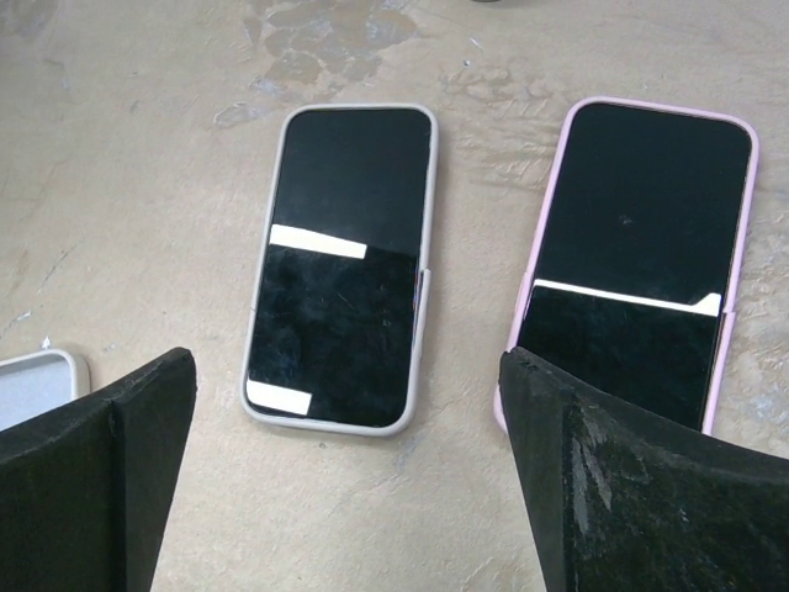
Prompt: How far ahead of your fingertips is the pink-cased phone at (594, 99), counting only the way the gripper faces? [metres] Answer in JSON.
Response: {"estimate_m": 0.130}

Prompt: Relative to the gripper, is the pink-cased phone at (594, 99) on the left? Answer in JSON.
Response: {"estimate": false}

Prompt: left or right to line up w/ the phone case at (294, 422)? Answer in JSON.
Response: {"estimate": "left"}

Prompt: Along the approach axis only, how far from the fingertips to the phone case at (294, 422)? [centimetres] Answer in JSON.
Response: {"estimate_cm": 1.8}

